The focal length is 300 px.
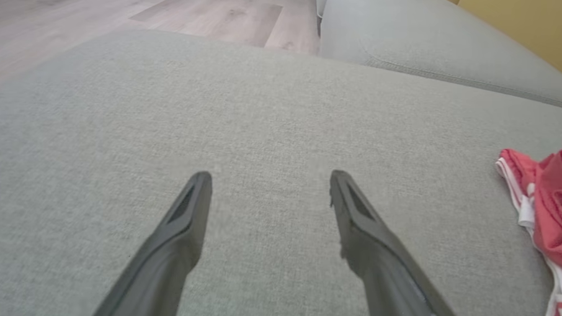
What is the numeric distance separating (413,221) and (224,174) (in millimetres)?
140

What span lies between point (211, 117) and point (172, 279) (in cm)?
21.6

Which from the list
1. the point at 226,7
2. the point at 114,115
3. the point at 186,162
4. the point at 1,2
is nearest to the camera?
the point at 186,162

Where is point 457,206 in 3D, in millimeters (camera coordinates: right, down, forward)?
(135, 37, 234)

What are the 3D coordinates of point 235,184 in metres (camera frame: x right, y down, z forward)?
(-0.033, 0.019, 0.219)

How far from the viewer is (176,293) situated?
7.1 cm

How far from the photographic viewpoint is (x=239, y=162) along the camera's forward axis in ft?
0.769

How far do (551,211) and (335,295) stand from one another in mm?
167

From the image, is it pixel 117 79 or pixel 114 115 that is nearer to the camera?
pixel 114 115

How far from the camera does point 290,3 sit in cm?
236.5

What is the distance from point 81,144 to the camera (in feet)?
0.747

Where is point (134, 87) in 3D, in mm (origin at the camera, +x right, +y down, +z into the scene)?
(-148, -71, 299)

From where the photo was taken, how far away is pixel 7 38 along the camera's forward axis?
1.165 m

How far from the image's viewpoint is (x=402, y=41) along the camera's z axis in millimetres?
674

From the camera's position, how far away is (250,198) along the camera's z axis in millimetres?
212

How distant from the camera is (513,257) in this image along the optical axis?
0.208 meters

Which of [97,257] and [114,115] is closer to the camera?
[97,257]

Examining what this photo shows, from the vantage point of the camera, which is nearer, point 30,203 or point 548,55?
point 30,203

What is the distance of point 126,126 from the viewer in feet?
0.815

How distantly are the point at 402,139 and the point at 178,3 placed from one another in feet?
6.617

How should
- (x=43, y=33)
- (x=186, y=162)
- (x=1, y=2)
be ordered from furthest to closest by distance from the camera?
(x=1, y=2)
(x=43, y=33)
(x=186, y=162)

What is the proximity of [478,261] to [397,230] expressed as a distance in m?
0.055

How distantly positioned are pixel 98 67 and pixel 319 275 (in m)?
0.322
